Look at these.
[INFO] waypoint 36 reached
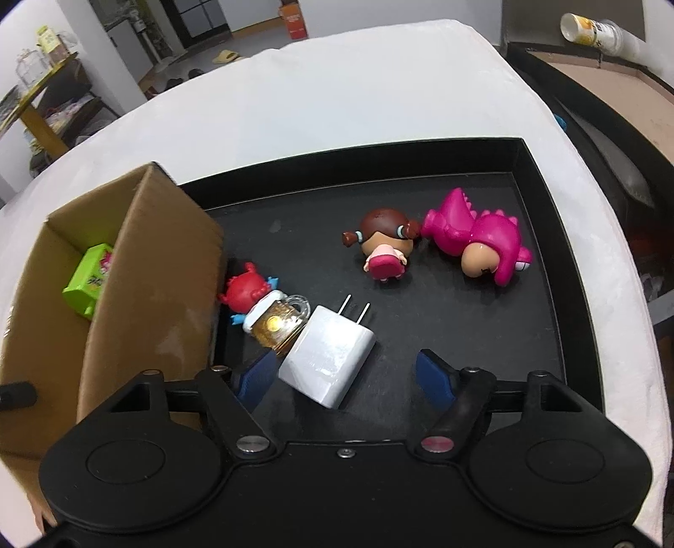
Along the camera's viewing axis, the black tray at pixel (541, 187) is 0.170 m out.
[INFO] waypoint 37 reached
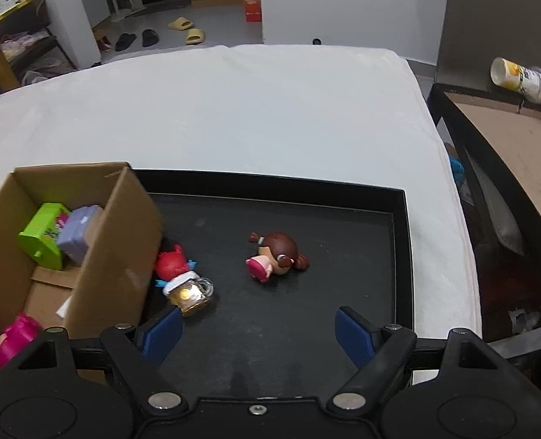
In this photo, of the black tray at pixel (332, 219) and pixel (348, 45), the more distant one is pixel (348, 45).
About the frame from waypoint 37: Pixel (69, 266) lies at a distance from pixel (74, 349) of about 0.243 m.
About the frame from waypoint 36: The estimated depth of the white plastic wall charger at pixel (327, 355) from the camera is 0.161 m.
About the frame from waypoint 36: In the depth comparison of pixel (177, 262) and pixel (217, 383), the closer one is pixel (217, 383).
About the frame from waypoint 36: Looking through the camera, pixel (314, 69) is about 0.369 m away.
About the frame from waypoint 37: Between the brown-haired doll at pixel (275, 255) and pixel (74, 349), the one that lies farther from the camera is the brown-haired doll at pixel (275, 255).
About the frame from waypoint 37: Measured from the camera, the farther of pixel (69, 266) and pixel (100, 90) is pixel (100, 90).
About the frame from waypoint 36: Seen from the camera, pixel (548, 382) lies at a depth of 0.076 m.
